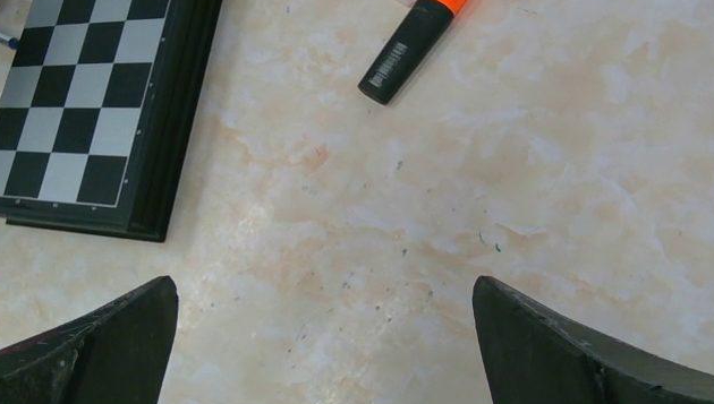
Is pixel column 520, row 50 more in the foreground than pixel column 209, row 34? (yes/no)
yes
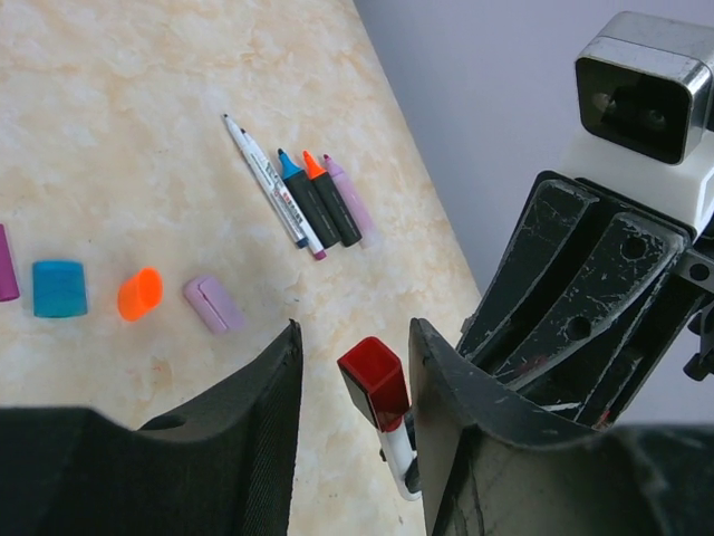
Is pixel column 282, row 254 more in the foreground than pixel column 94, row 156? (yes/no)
no
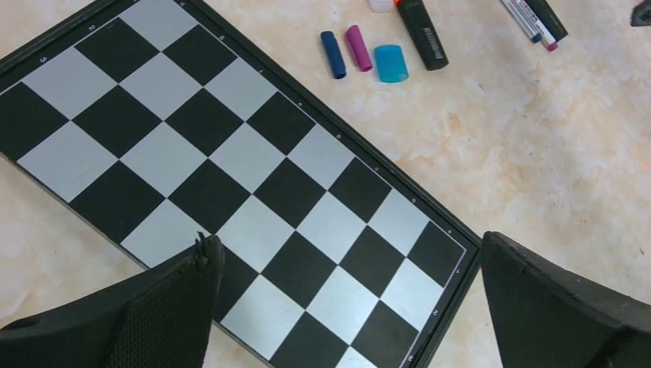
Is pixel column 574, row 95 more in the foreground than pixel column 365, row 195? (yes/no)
no
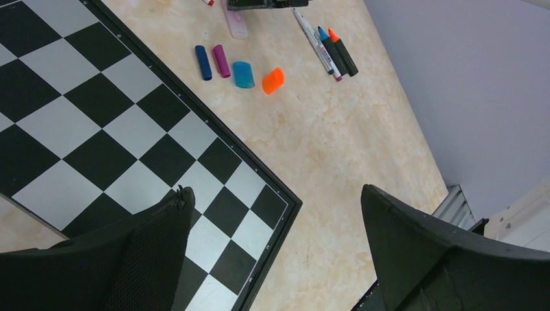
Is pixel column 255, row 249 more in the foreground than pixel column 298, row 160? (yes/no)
yes
